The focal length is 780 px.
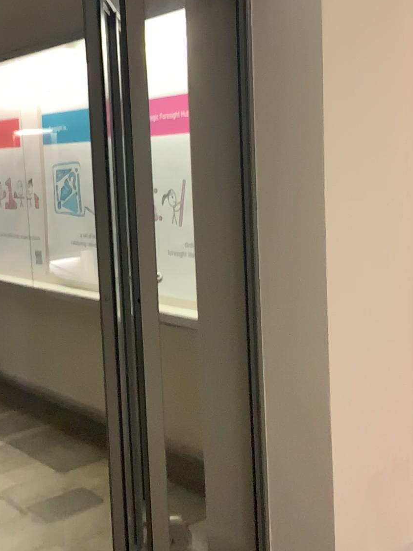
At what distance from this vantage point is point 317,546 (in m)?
2.68

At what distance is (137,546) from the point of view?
103 inches

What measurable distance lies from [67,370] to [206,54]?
271cm

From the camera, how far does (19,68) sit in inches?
179

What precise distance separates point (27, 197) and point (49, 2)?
1178mm

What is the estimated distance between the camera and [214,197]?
2.83 meters

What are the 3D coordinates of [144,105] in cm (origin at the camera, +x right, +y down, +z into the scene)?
(-21, -57, 260)

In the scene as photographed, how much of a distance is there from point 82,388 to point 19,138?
159cm

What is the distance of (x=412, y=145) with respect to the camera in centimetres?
262

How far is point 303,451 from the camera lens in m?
2.67

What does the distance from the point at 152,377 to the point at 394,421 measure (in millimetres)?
907

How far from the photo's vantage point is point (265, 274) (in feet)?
8.76

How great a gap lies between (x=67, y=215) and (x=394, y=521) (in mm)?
2504

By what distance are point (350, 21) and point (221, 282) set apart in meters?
1.01

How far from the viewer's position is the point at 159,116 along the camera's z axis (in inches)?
149

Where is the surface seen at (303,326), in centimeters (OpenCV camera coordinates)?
(31, 16, 257)

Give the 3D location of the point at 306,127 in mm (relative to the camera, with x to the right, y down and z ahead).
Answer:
(311, -460, 2448)

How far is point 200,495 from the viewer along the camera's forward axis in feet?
10.0
